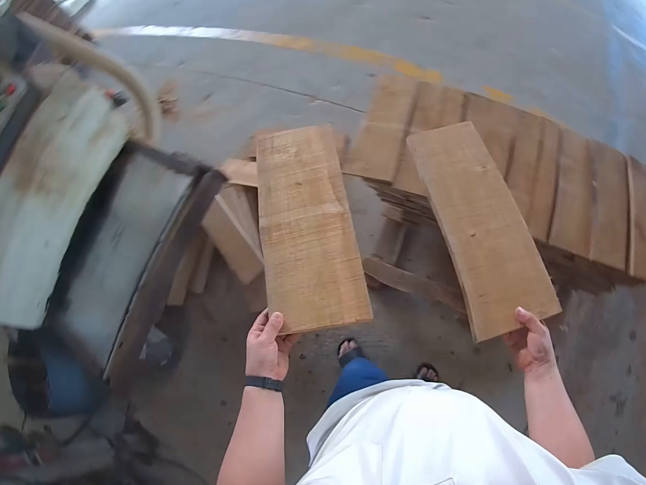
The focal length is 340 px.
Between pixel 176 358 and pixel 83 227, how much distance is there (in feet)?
3.013

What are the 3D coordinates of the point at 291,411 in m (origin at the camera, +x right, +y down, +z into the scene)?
(-0.161, 0.803, 1.480)

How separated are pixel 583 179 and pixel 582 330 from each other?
822 mm

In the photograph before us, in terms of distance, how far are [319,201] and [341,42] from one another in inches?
70.82

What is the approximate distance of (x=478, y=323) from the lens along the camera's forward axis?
56.3 centimetres

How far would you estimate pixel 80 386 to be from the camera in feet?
4.183

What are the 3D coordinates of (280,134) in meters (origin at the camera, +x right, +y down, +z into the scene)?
(-0.112, -0.279, 0.850)

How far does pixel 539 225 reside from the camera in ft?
3.242

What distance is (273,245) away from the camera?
66.4 centimetres

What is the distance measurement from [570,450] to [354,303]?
470 millimetres

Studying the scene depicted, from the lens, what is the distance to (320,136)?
82.7cm

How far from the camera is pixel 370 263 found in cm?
143.6

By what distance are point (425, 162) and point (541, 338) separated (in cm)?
46.0

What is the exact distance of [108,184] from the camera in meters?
0.914

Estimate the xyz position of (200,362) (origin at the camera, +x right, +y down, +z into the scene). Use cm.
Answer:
(-60.9, 57.7, 151.2)

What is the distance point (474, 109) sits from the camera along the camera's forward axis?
1167 mm

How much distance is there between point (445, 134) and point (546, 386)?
616 millimetres

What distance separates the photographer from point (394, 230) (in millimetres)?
1486
